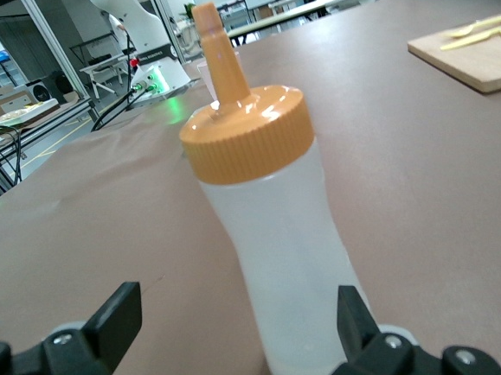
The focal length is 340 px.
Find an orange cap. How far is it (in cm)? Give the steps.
Location: (243, 137)
Opposite edges: (204, 5), (261, 176)
Size in the image = √((261 - 204)² + (176 - 5)²) = 180 px
Physical size ≈ 6.1 cm
Distance from the camera = focal length · physical size / size in the image = 340 · 6.1 / 180 = 11.5 cm
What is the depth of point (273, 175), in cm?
11.9
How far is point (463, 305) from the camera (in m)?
0.198
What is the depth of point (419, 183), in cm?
31.2
